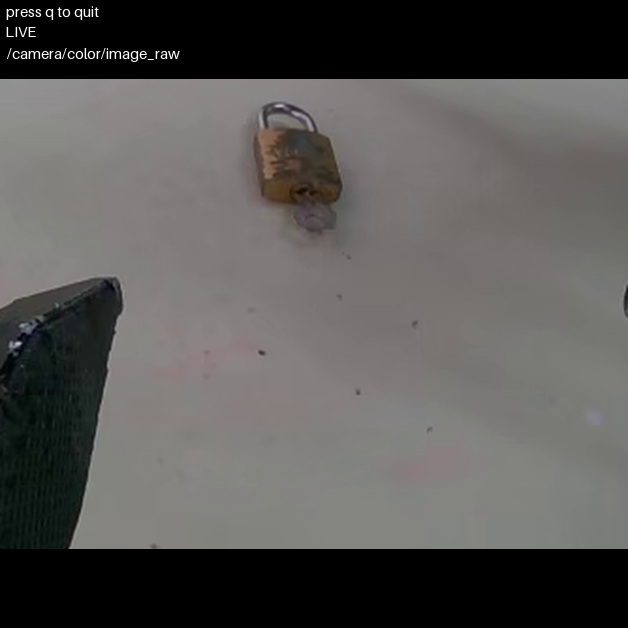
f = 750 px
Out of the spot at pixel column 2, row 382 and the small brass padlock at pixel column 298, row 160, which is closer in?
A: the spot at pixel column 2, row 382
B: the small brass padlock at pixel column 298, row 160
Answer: A
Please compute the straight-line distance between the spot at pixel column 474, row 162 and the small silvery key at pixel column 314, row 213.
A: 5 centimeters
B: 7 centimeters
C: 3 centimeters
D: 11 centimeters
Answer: B
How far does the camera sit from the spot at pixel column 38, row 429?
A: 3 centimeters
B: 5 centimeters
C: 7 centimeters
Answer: C
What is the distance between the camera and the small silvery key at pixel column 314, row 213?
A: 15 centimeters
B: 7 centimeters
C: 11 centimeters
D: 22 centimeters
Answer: D
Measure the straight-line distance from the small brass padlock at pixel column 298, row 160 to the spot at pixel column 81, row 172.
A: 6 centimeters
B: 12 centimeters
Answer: A
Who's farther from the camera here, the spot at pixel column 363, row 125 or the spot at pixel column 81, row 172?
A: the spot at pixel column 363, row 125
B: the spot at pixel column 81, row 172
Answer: A
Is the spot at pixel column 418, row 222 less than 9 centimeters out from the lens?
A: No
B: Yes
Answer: A
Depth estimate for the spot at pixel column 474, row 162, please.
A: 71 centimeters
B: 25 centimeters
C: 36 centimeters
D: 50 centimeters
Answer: B
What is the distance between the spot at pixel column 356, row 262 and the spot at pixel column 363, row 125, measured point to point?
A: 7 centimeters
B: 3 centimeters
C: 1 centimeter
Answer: A
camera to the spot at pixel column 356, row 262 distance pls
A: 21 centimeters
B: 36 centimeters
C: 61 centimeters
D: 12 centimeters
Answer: A
